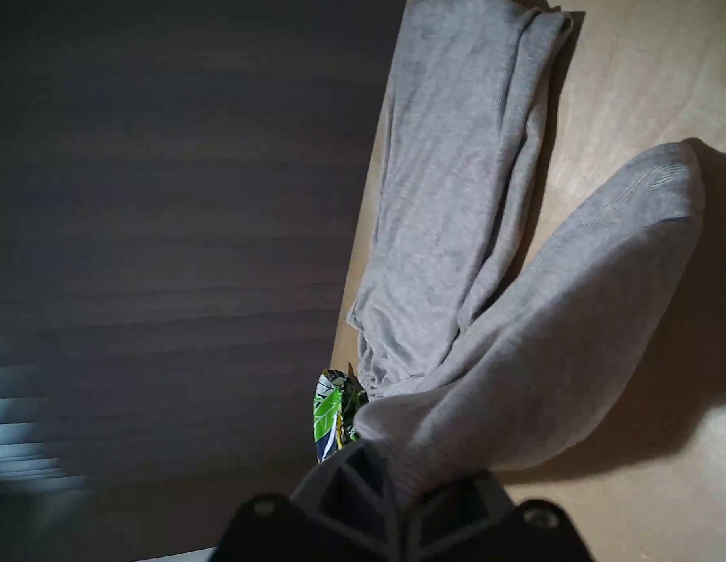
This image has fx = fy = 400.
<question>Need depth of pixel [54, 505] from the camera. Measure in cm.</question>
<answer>213.1 centimeters.</answer>
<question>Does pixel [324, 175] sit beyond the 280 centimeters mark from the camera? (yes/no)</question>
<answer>No.</answer>
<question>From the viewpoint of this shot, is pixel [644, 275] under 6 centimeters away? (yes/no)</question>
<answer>No.</answer>
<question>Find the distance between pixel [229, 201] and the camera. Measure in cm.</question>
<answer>114.8 centimeters.</answer>
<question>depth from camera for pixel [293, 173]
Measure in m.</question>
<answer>1.133 meters.</answer>
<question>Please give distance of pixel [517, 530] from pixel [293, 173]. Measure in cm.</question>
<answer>114.8 centimeters.</answer>
